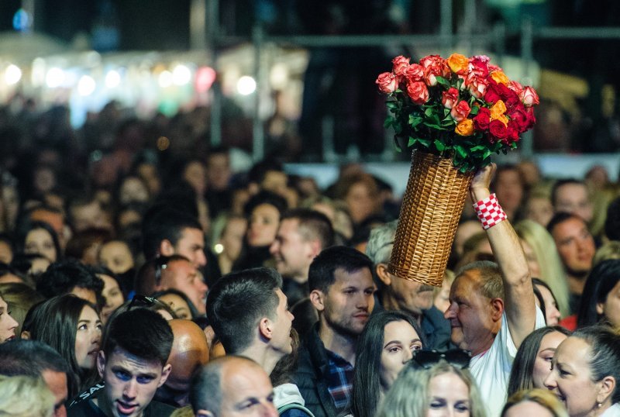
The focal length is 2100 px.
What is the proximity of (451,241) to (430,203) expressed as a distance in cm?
34

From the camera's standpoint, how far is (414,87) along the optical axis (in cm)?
1024

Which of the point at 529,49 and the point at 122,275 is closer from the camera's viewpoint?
the point at 122,275

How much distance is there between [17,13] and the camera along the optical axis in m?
53.5

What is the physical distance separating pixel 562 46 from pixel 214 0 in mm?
4437

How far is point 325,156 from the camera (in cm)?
2766

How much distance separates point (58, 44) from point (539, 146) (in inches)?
818

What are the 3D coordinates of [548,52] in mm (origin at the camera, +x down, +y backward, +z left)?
(-1988, -26748, -3033)

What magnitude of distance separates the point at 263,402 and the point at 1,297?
11.8 feet

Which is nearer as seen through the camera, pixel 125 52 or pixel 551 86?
pixel 551 86

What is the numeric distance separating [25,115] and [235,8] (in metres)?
8.97

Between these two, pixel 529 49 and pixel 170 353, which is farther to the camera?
pixel 529 49

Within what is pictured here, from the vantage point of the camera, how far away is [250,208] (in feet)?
62.3

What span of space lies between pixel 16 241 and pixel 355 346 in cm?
695

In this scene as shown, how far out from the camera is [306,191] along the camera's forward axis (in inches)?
888

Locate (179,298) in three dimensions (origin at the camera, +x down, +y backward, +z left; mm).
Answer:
(550, -12809, 796)

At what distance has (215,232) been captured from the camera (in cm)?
1949

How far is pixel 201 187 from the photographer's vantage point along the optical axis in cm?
2393

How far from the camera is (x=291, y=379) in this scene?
35.1 feet

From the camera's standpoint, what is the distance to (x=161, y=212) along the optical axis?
1577cm

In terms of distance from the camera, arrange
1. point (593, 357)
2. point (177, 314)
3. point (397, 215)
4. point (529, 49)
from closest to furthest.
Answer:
point (593, 357)
point (177, 314)
point (397, 215)
point (529, 49)

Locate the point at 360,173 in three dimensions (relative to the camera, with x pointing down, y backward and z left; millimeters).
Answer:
(-381, -22708, -548)

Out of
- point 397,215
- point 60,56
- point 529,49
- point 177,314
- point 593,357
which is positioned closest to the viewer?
point 593,357
